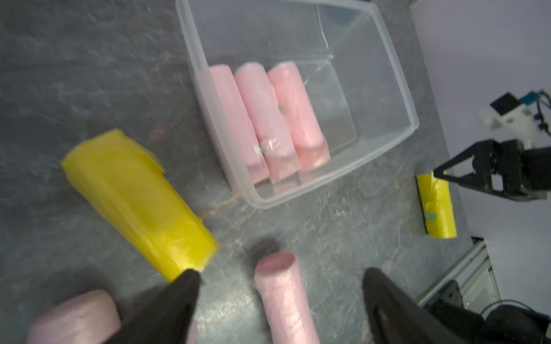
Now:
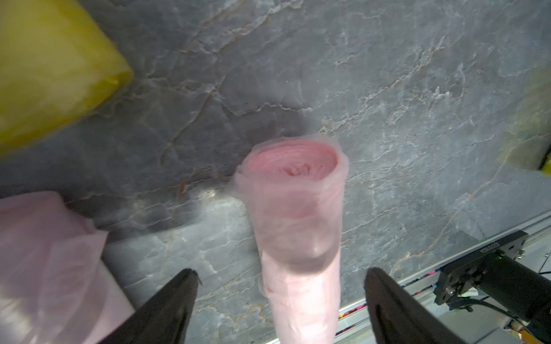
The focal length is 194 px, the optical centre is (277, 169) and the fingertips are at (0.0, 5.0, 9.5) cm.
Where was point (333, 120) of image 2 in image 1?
[291, 239]
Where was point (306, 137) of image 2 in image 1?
[280, 250]
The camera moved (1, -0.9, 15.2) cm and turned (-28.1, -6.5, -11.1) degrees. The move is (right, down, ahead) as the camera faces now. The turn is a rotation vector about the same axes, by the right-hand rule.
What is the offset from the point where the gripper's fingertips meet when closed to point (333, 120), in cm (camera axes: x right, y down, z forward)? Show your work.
Match in image 1: (291, 239)
Lens distortion: small, but non-square pixels can throw off triangulation
Depth by eye ~ 12.8 cm
Right of the camera ~ 3.7 cm
Down from the camera ~ -3.0 cm
Offset = (right, down, depth) - fingertips = (3.7, -3.0, 12.8) - (0.0, 5.0, 9.5) = (3.7, -8.0, 3.3) cm
Between the fingers? no
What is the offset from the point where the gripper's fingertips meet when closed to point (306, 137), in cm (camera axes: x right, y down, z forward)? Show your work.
Match in image 1: (280, 250)
Lens distortion: small, but non-square pixels can throw off triangulation
Depth by eye ~ 12.5 cm
Right of the camera = (x - centre x) * depth / focal length = (306 - 277) * 12.5 / 194 = 1.9 cm
Down from the camera = (y - centre y) * depth / focal length = (137 - 169) * 12.5 / 194 = -2.1 cm
Offset = (right, down, depth) - fingertips = (1.9, -2.1, 12.5) - (0.0, 5.0, 9.5) = (1.9, -7.1, 3.0) cm
Between the fingers? no
